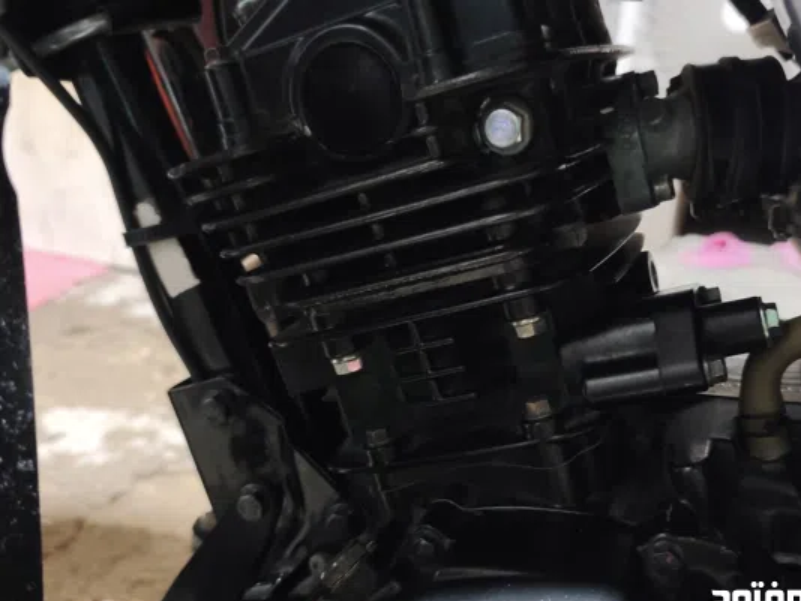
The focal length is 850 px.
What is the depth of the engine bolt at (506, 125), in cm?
34.2
